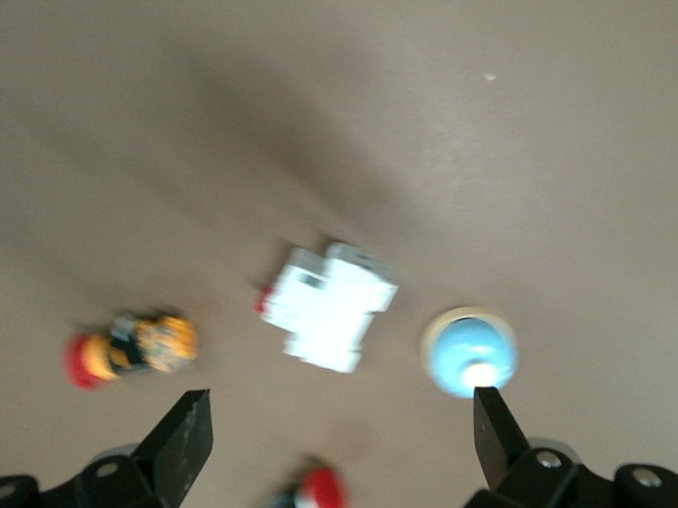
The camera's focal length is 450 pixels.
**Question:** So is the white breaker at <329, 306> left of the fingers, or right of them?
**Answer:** Left.

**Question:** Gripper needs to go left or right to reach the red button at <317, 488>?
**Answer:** Left.

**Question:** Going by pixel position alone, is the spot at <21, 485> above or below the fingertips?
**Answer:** Below.

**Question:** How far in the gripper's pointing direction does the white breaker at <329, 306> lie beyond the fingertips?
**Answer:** About 12.6 cm.

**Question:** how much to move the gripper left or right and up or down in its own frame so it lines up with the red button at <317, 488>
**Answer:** Left 2.9 cm, then down 15.9 cm.

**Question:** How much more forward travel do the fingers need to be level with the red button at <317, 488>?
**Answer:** About 16.3 cm.

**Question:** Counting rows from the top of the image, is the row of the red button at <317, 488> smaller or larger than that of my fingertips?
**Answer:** Larger.

